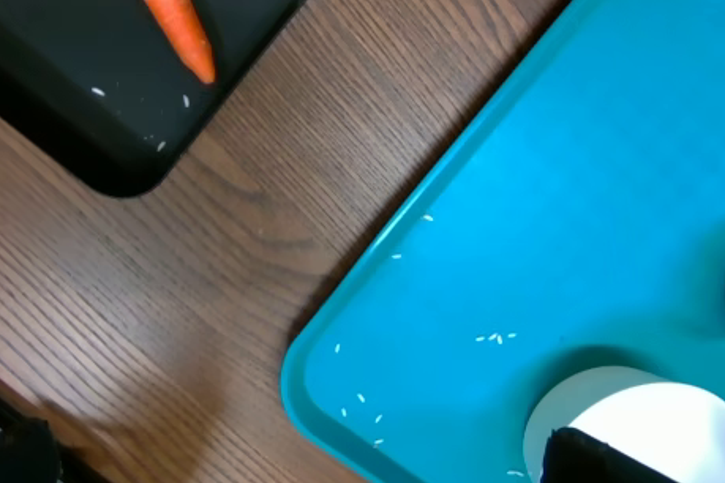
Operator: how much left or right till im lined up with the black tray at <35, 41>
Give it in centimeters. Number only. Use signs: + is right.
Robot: -13.5
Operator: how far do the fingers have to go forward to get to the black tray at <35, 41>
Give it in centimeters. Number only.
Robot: 21.2
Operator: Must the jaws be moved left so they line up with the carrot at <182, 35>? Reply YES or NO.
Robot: YES.
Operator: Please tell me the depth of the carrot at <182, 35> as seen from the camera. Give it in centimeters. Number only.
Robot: 24.3
